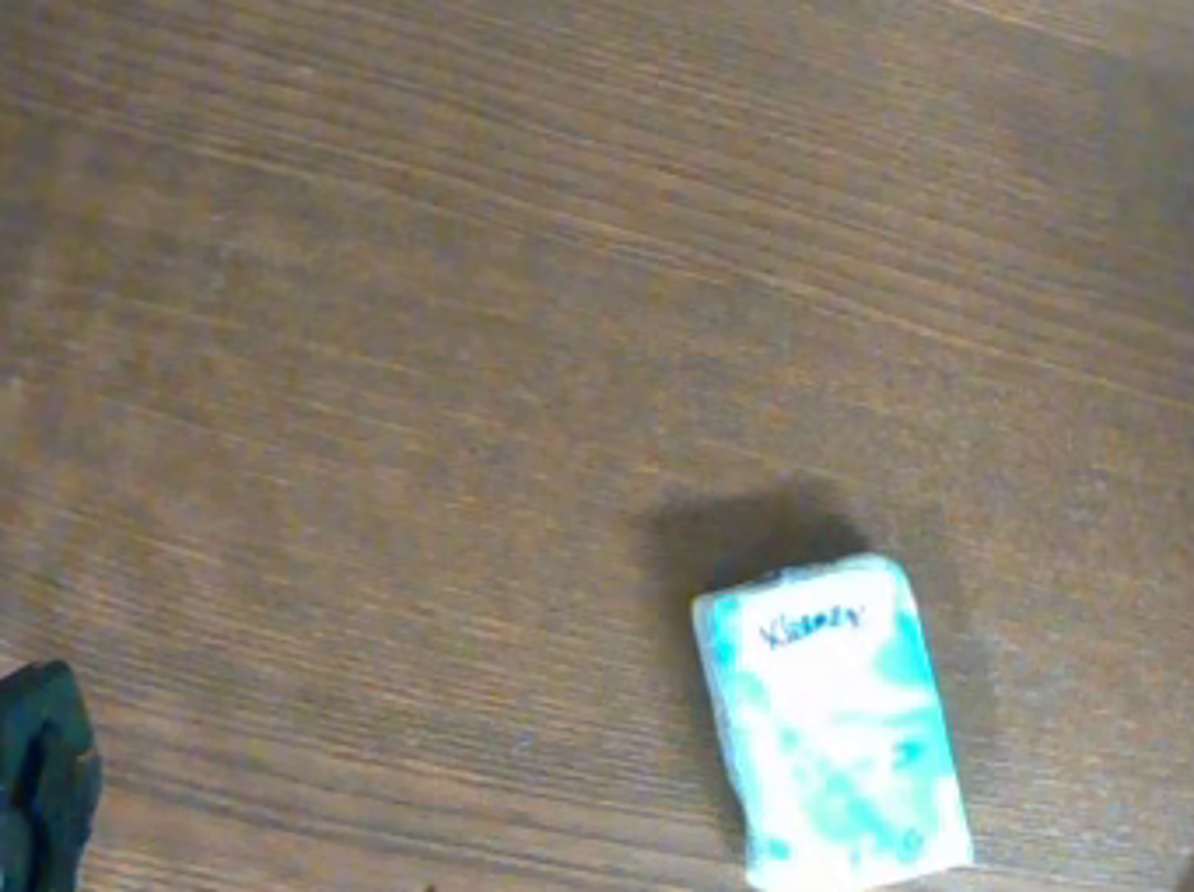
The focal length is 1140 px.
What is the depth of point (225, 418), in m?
0.300
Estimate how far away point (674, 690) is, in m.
0.300
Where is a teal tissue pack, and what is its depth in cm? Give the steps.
Position in the image: (810, 634)
Endpoints: (727, 754), (939, 707)
Apparent size = √((939 − 727)² + (754 − 707)²) = 217 px
Physical size ≈ 5.3 cm
Depth = focal length × physical size / apparent size = 1140 × 5.3 / 217 = 27.8 cm
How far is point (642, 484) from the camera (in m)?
0.310
